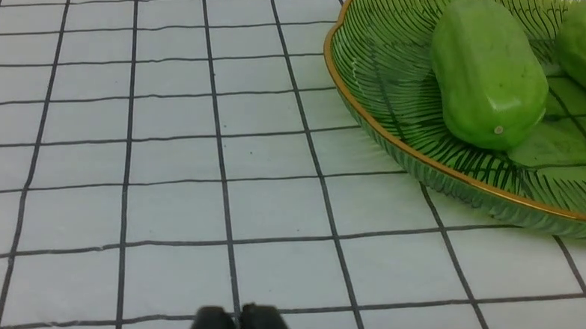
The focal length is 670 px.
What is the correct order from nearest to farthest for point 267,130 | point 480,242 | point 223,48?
point 480,242 → point 267,130 → point 223,48

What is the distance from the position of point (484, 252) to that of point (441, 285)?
3.0 cm

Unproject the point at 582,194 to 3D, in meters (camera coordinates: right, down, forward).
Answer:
(0.137, 0.014, 0.340)

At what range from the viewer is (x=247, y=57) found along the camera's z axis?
416 mm

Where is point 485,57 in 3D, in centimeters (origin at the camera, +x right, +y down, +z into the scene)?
(9.3, -5.2, 34.6)

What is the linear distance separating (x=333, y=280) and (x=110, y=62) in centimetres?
20.3

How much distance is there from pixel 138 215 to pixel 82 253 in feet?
0.11

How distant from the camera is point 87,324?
0.26 metres

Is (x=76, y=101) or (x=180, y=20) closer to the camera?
(x=76, y=101)

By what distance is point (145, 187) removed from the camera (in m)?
0.32

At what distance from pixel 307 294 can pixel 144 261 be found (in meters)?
0.07

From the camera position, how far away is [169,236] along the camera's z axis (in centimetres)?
29.8

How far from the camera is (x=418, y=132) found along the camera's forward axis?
36.6cm

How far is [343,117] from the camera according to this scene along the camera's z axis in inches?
14.79

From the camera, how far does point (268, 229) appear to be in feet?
1.01

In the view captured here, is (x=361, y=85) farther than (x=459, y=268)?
Yes

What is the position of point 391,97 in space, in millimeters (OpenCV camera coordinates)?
(55, -37, 387)

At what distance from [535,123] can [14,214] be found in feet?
0.82

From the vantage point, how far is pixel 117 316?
0.26 m

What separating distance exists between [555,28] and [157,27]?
0.25 metres

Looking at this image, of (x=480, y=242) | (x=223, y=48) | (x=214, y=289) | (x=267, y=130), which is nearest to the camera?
(x=214, y=289)

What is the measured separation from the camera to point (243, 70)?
404 millimetres

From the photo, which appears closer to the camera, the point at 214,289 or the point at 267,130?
the point at 214,289
